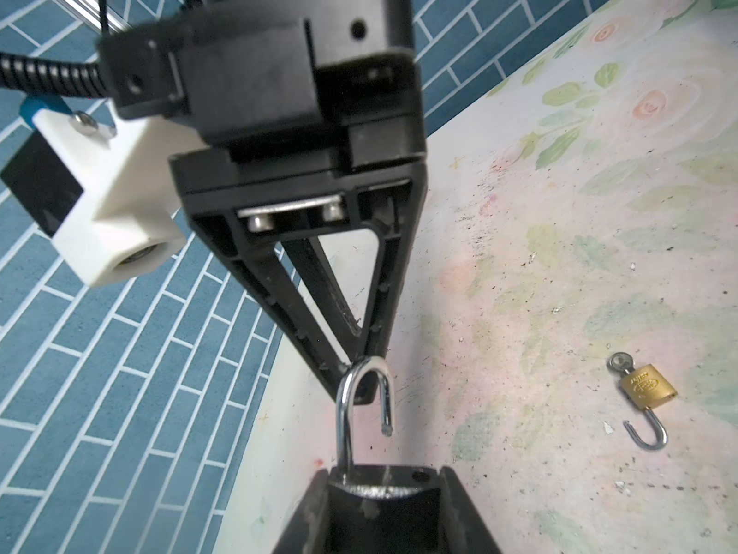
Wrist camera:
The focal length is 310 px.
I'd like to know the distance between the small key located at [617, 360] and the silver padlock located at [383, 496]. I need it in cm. Estimated: 20.4 centimetres.
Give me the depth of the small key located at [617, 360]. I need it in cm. About 19.9 centimetres from the camera.
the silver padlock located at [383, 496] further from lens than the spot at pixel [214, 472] no
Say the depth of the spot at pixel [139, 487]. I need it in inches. That's 17.3 inches.
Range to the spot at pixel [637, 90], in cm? Looks like 30.1 centimetres.
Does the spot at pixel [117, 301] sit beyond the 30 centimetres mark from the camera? yes
